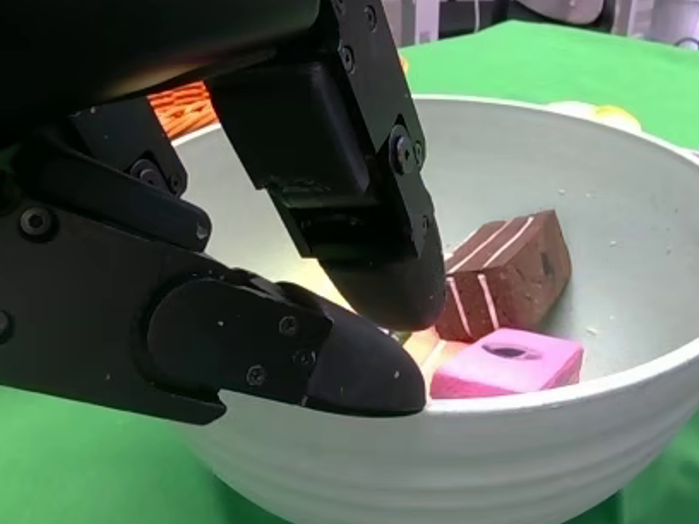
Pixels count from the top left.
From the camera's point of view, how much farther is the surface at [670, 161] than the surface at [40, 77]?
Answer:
0.174 metres
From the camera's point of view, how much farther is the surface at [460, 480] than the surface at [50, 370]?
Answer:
0.053 metres
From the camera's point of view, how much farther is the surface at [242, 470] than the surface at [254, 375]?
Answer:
0.044 metres
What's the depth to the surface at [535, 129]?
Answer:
0.289 metres
